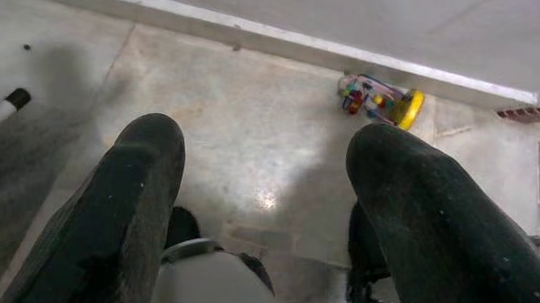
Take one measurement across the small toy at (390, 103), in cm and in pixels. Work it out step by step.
Real span ≈ 13.4 cm
Endpoints: (339, 88), (418, 112)
Span in the image = sqrt((418 - 339)^2 + (112 - 88)^2) = 83 px
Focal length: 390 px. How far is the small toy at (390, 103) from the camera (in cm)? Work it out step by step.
Distance = focal length * real span / span in the image = 390 * 13.4 / 83 = 63.0 cm
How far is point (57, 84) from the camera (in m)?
0.632
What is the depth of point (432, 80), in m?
0.624
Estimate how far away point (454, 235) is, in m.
0.061
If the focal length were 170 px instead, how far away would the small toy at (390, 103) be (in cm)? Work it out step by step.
Distance = focal length * real span / span in the image = 170 * 13.4 / 83 = 27.4 cm
